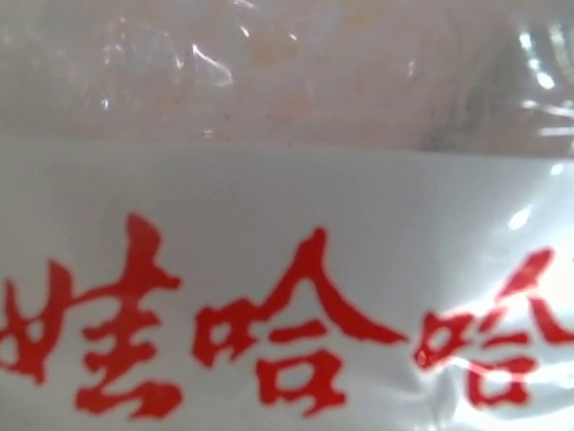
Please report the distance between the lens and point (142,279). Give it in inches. roughly 1.8 in
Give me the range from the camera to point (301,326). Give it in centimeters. roughly 4.3 cm
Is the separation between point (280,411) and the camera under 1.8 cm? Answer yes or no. no
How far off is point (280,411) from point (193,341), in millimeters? roughly 9 mm
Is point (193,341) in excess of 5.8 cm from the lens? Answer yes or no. no
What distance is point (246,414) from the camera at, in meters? roughly 0.042 m
